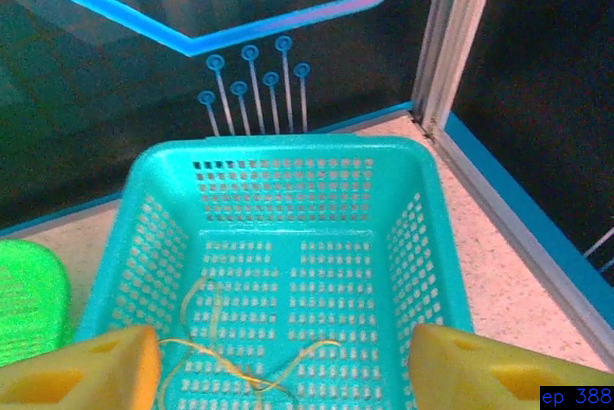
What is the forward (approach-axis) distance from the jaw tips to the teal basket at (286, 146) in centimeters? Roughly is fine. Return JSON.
{"value_cm": 28}
